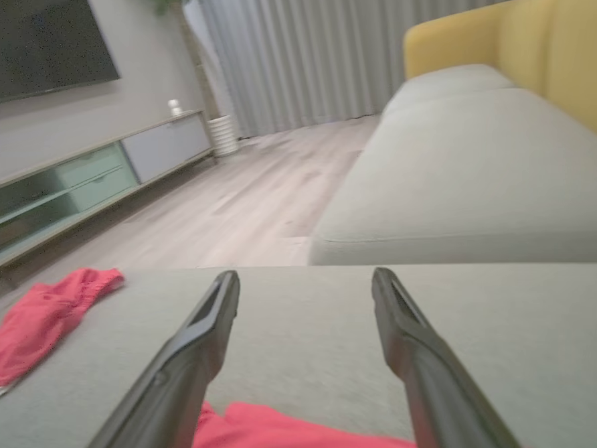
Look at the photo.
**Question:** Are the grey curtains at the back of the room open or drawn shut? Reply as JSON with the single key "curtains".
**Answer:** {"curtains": "drawn shut"}

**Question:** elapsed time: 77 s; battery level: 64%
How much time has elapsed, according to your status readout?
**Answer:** The elapsed time is 77 s.

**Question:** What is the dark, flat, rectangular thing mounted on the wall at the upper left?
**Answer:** It is a television.

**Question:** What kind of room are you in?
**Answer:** a living room

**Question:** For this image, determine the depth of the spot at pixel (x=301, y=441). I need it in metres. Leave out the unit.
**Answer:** 0.18

